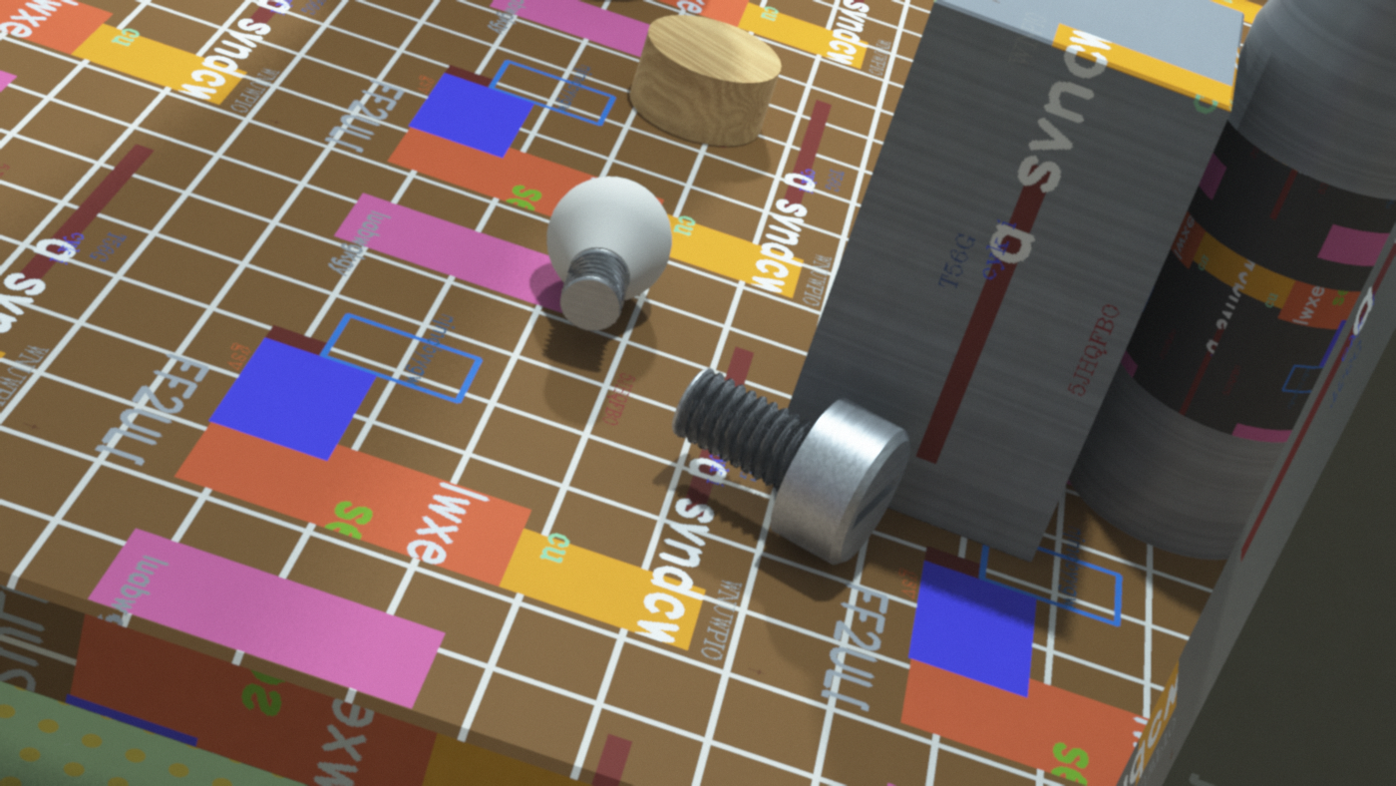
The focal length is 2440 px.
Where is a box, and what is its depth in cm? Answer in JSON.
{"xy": [1017, 241], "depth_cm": 59.5}
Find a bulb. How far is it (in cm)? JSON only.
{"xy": [606, 248], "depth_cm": 65.9}
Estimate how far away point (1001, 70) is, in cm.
57.5
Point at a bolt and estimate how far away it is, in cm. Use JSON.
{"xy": [801, 461], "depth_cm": 59.3}
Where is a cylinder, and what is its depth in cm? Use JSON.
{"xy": [704, 80], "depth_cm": 77.5}
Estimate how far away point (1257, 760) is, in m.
0.507
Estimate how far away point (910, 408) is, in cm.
62.4
